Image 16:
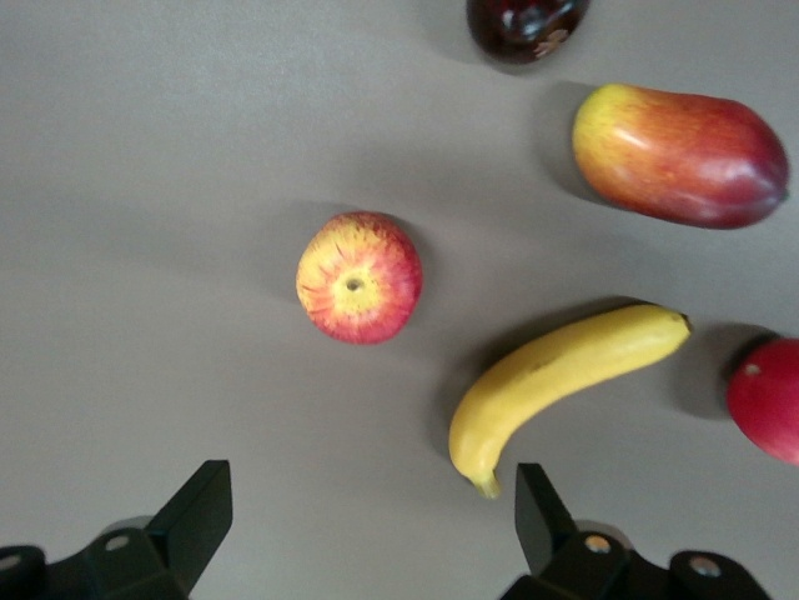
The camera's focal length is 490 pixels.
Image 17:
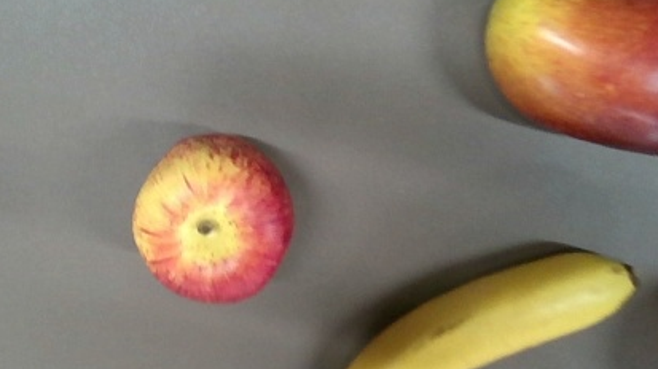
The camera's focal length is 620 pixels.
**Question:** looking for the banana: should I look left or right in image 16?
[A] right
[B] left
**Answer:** A

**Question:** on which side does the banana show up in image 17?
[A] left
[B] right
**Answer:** B

